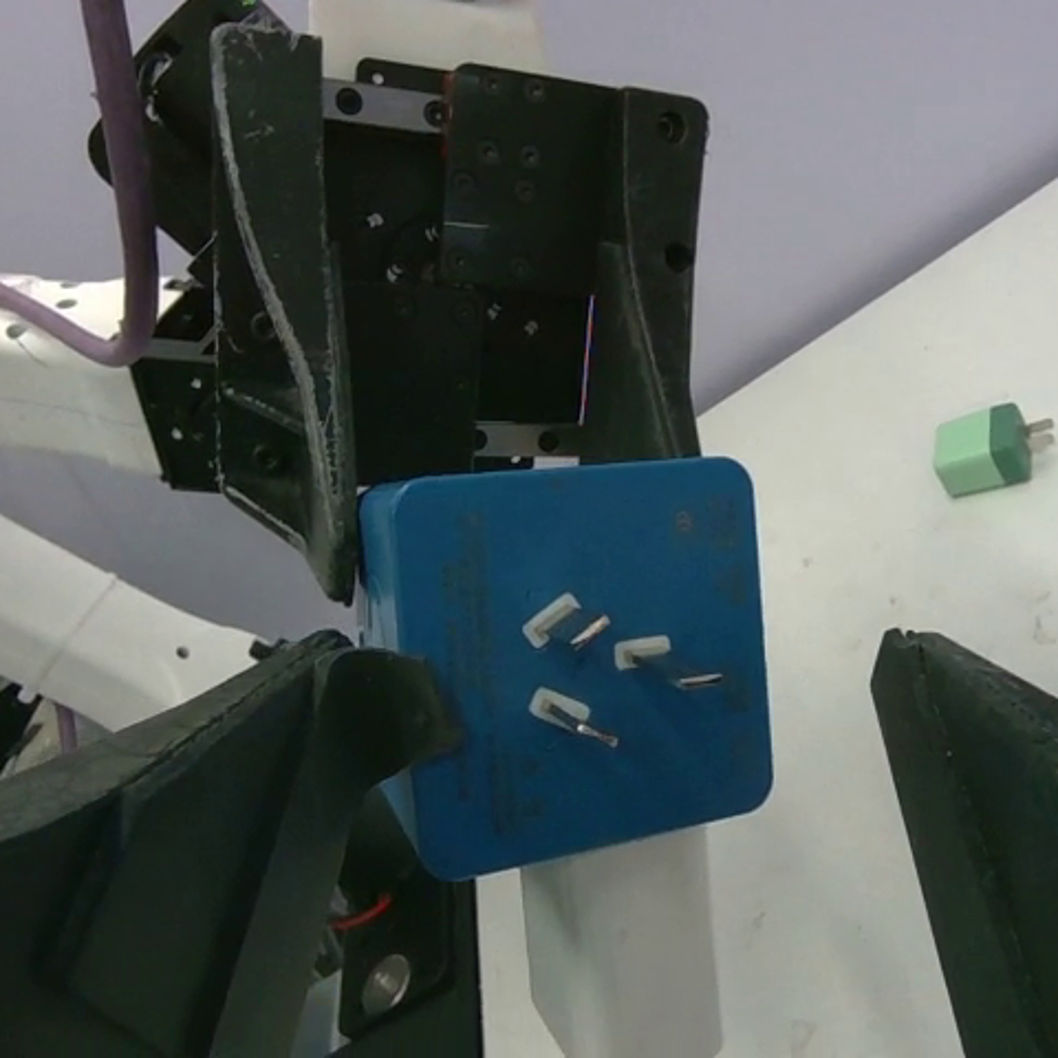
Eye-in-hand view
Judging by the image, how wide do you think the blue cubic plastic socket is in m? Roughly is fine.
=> I'd estimate 0.05 m.
